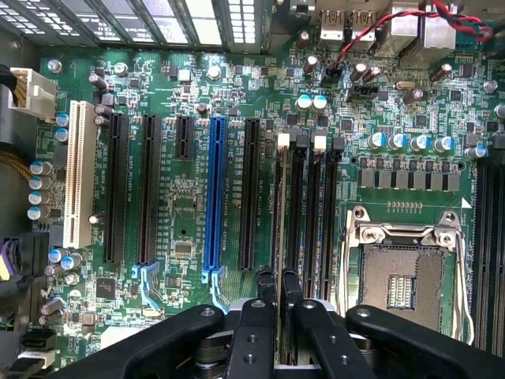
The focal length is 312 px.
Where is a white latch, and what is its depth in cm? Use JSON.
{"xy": [283, 142], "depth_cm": 17.5}
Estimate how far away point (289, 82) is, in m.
0.193
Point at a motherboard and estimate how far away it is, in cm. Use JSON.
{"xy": [181, 261], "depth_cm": 19.3}
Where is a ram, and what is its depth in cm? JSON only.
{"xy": [278, 221], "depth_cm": 18.9}
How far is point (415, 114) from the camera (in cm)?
19.1
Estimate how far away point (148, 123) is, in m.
0.185
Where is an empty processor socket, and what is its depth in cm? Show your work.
Pixel: (402, 276)
Opposite edges: (339, 261), (454, 271)
Size in pixels = sqrt((454 - 339)^2 + (271 - 261)^2) = 115 px
Actual size ≈ 7.2 cm
Distance from the camera = focal length * actual size / size in pixels = 312 * 7.2 / 115 = 19.5 cm
